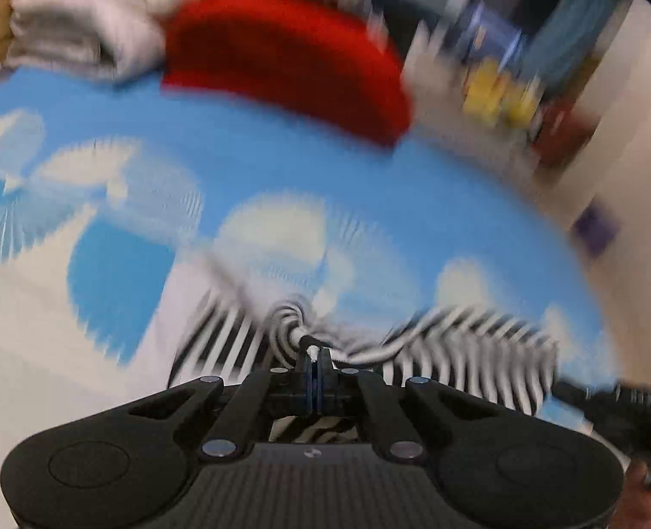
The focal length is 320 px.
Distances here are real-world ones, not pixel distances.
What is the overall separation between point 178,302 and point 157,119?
0.38 metres

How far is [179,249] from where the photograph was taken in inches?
12.59

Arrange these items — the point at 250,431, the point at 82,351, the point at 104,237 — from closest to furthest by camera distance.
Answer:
the point at 250,431 → the point at 82,351 → the point at 104,237

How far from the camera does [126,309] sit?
253 millimetres

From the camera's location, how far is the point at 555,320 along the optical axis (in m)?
0.54

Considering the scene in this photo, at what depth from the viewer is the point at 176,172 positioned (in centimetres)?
39.5

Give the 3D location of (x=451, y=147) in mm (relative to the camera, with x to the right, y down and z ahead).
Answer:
(424, -397, 968)

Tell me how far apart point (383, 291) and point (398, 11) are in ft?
2.36

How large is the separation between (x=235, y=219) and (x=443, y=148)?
2.579ft

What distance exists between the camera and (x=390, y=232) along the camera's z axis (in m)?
0.49

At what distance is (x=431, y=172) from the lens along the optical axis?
72.5 centimetres

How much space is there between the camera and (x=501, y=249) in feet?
2.05

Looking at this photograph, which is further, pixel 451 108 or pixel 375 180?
pixel 451 108

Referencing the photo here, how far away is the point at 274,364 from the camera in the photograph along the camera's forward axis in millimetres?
275

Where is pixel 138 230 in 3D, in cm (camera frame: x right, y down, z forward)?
(-20.8, -3.9, 31.2)

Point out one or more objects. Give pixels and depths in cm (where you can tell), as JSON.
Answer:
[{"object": "black-and-white striped garment", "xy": [465, 339]}, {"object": "folded red blanket", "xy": [290, 64], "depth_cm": 53.4}]

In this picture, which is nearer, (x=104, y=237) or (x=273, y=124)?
(x=104, y=237)

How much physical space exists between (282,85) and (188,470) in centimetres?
66.7
